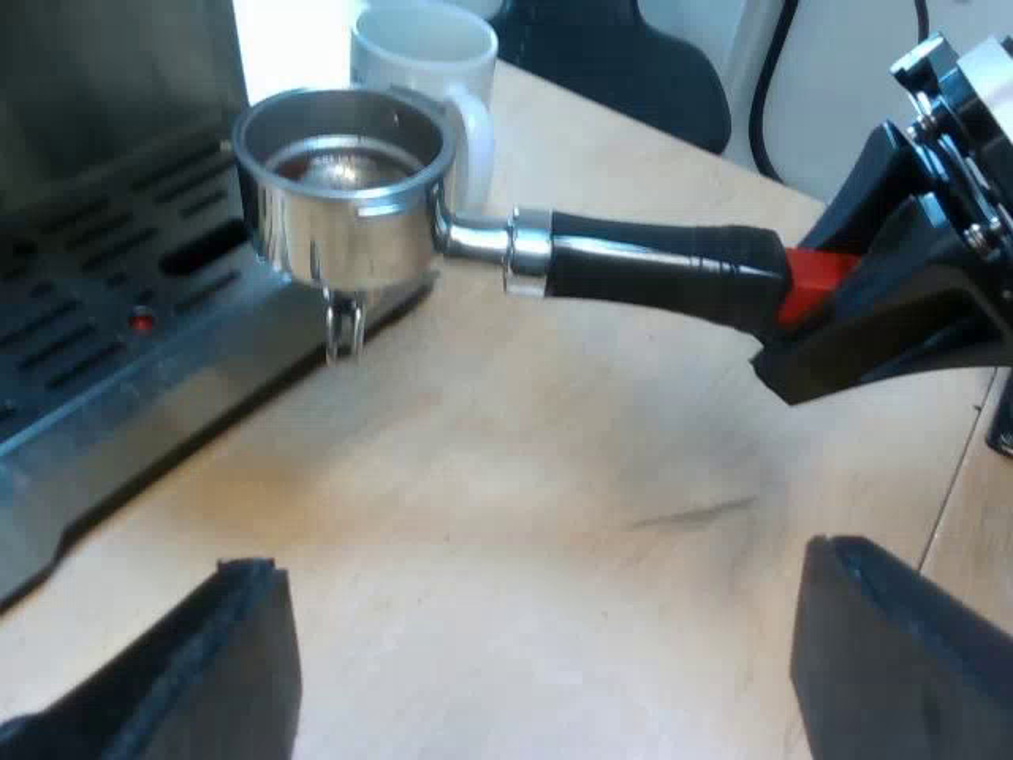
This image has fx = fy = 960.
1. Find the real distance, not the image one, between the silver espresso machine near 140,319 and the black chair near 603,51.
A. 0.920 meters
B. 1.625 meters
A
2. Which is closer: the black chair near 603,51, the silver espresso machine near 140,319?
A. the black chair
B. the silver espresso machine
B
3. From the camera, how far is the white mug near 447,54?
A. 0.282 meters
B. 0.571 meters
B
